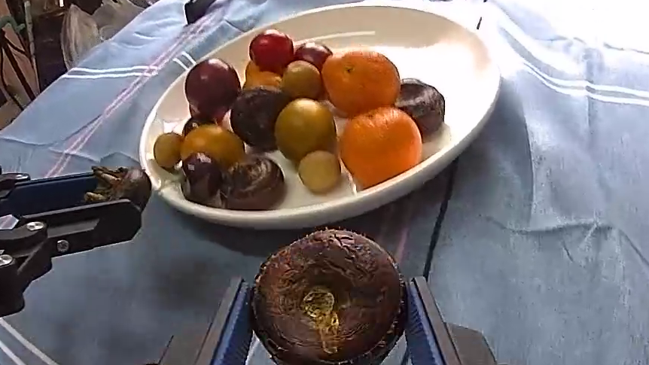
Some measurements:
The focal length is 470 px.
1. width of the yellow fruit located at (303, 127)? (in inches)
approximately 1.5 inches
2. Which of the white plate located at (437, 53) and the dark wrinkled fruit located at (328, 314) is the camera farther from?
the white plate
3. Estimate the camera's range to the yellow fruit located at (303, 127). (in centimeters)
approximately 27.5 centimeters
